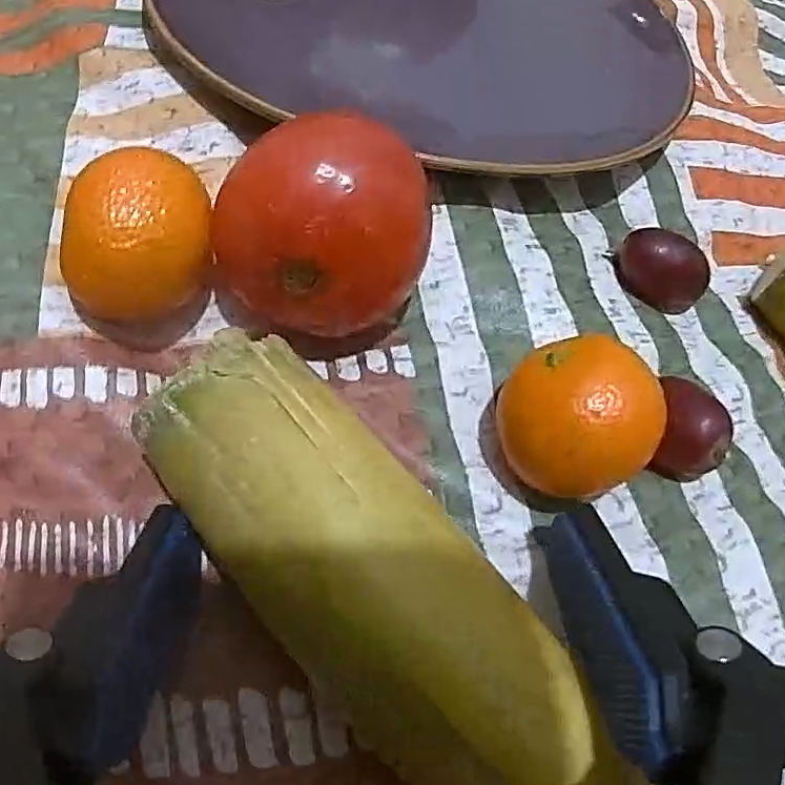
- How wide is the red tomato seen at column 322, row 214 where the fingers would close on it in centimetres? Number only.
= 4.3
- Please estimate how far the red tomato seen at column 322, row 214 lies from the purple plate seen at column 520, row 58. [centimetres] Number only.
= 13.1
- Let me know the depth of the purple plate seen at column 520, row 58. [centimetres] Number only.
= 20.4
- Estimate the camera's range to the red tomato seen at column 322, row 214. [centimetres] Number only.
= 11.5
